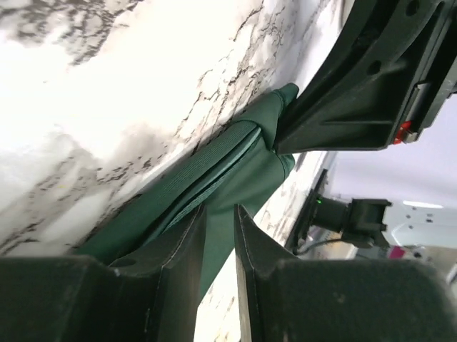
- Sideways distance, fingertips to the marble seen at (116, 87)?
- Left by 1.2 in.
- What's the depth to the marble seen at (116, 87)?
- 3.5 in.
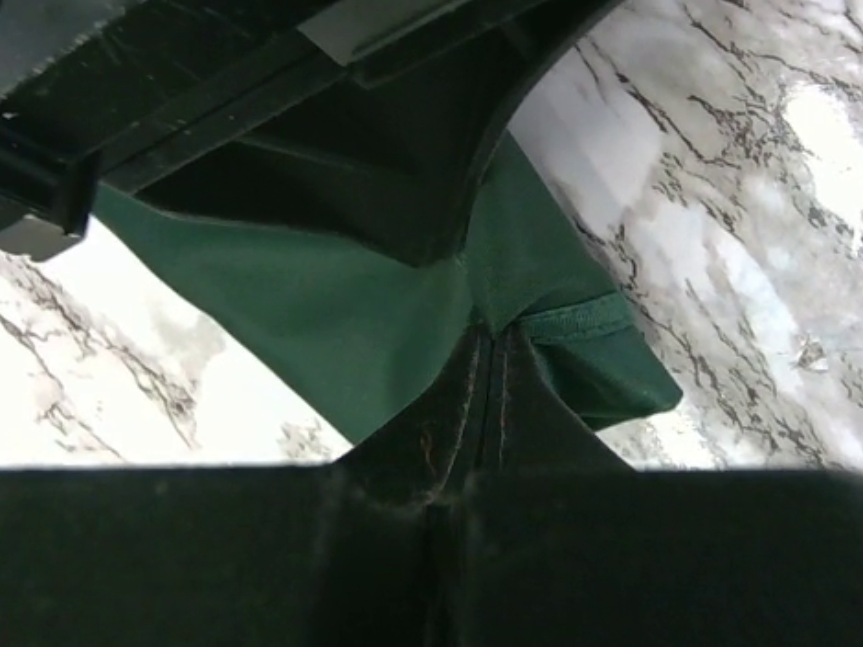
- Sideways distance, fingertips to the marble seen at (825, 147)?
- Right by 2.8 in.
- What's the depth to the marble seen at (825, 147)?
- 6.2 in.
